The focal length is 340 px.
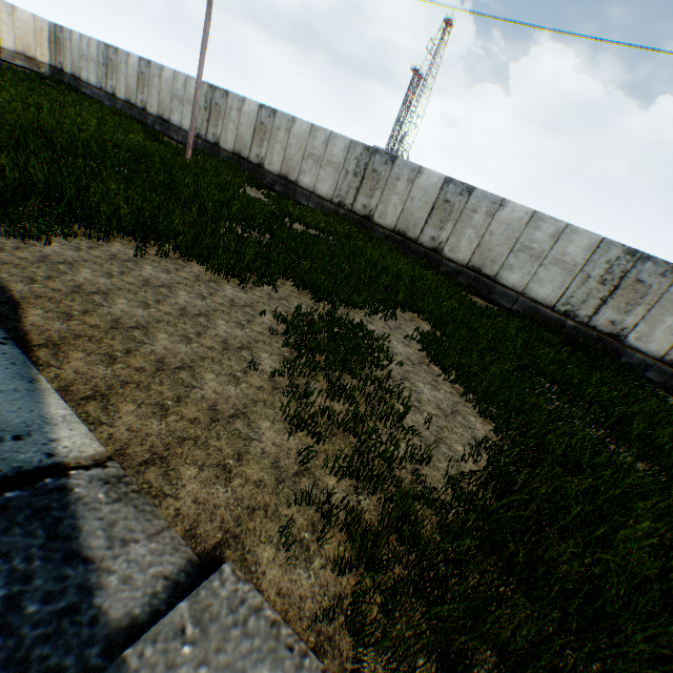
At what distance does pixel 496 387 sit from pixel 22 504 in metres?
6.61

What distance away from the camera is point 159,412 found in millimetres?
3527

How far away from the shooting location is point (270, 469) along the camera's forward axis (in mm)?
3426

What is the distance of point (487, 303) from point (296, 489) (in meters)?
12.9

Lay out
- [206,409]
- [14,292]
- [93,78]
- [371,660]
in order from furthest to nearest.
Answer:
[93,78] > [14,292] > [206,409] > [371,660]

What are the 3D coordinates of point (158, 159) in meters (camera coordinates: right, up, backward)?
(-6.88, 6.84, -12.99)

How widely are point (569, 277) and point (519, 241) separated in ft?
7.23

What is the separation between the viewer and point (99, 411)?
3.29 m

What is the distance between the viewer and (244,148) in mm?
18922

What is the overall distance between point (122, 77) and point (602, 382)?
1255 inches

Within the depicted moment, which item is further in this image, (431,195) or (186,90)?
(186,90)

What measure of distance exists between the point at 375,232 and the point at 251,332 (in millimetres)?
11984

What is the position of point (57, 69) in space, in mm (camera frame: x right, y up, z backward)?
(-22181, 21179, -26734)

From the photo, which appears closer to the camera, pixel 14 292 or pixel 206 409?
pixel 206 409

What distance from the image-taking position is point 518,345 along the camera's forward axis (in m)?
9.13

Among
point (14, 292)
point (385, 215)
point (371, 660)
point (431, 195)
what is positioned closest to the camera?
point (371, 660)

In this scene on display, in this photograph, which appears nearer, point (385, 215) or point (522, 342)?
point (522, 342)

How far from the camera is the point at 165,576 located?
2303mm

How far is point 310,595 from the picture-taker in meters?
2.59

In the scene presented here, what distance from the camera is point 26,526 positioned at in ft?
7.05

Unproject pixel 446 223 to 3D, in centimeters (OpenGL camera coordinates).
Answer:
(467, 480, -1429)

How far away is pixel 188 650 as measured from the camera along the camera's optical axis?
1.88 m

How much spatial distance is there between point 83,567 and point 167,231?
20.6 ft
